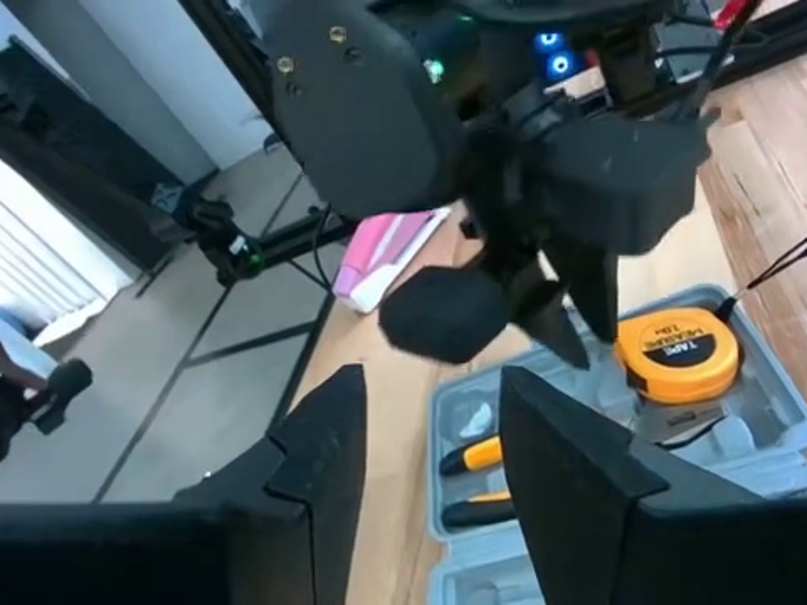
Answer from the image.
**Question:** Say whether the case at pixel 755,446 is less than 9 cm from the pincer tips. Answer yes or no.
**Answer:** no

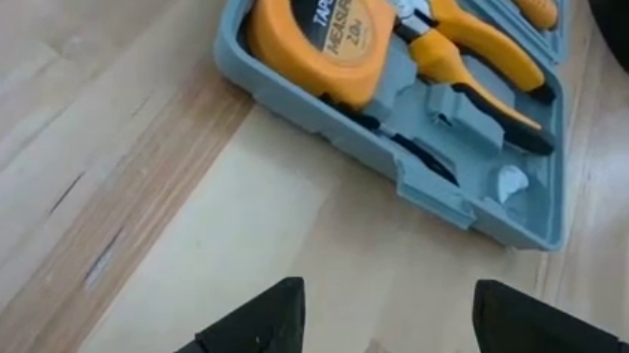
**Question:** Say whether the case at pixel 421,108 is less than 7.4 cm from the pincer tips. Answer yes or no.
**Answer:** no

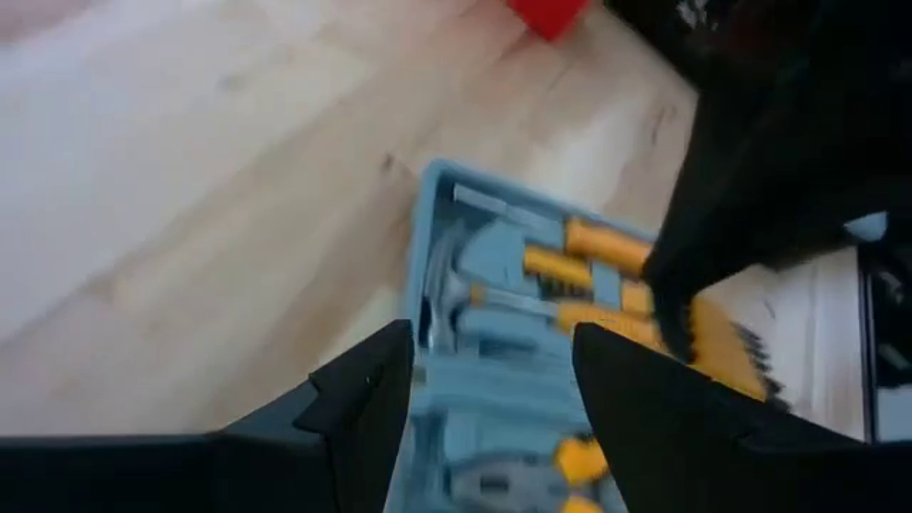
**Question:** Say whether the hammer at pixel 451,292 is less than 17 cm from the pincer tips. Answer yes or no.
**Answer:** yes

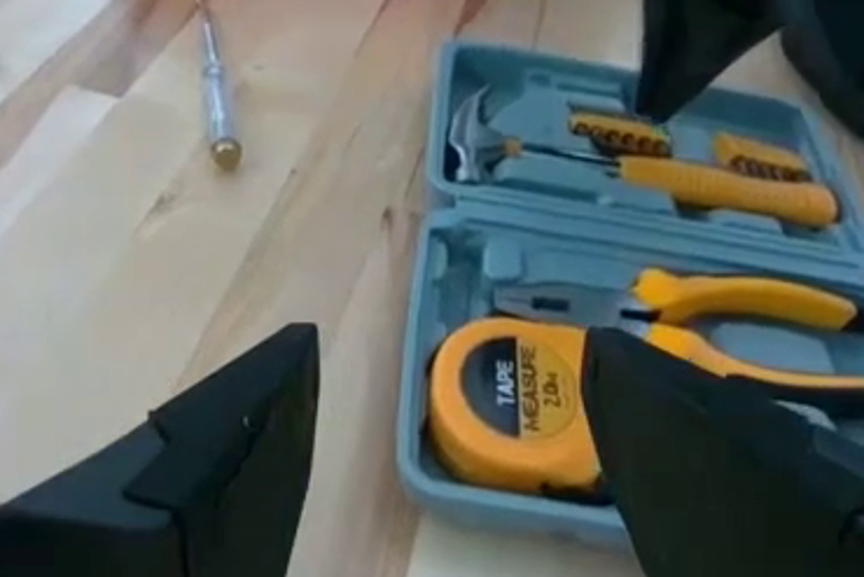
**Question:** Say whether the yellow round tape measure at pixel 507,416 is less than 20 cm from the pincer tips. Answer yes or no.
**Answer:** yes

